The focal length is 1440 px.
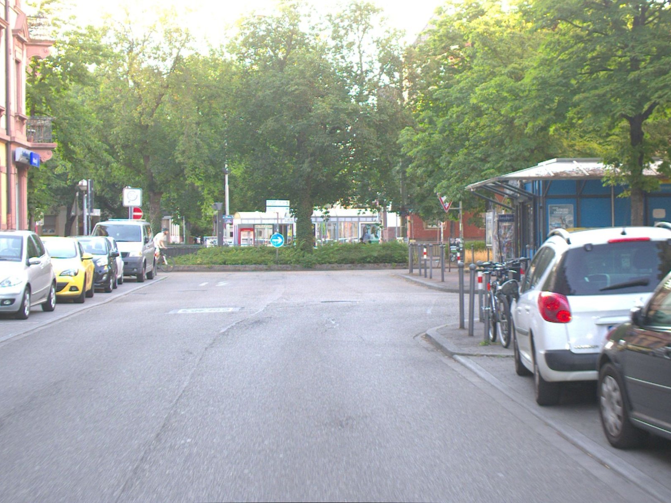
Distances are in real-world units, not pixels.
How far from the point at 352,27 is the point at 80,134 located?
49.2 ft

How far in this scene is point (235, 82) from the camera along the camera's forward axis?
6530cm

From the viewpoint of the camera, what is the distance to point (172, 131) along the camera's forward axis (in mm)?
64025

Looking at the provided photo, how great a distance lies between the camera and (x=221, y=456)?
9800 mm

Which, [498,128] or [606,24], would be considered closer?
[606,24]

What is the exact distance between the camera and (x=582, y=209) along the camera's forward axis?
119ft

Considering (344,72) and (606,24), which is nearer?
(606,24)

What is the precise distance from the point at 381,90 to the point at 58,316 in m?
37.2

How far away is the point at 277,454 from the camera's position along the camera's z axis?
9998mm

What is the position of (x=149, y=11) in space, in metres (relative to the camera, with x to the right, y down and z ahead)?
(-8.35, -10.73, 64.36)

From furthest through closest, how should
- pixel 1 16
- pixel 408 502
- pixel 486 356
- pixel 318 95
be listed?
pixel 318 95 > pixel 1 16 > pixel 486 356 > pixel 408 502

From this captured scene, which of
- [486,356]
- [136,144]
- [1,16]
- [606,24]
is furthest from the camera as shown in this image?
[136,144]

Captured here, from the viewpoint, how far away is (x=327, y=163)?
61606 mm

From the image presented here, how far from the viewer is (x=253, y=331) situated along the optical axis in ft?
70.4

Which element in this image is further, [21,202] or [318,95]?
[318,95]

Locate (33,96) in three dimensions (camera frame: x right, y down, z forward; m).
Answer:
(-10.44, -5.32, 49.45)

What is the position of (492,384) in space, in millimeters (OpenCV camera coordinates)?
(1624, 1362, 14847)

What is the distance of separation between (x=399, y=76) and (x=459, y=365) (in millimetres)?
46918

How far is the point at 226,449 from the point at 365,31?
5428cm

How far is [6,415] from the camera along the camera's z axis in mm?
12028

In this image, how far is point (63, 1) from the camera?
54.0 meters

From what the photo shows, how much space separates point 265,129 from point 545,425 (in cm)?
5295

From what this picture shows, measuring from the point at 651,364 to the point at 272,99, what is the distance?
182ft
